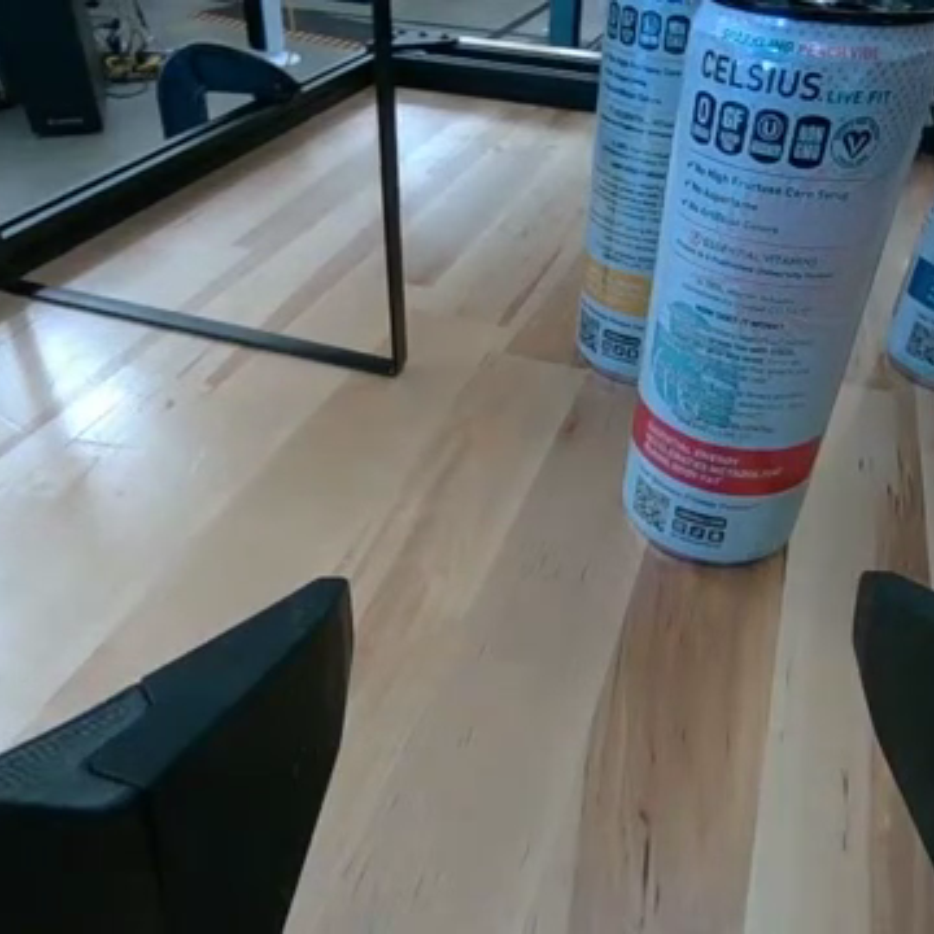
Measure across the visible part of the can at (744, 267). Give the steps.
Actual span ≈ 5.2 cm
Opposite edges: (660, 254), (867, 288)
Apparent span = √((867 − 660)² + (288 − 254)²) = 210 px
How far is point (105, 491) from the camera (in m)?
0.282
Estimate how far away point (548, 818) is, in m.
0.198
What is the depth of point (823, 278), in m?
0.202
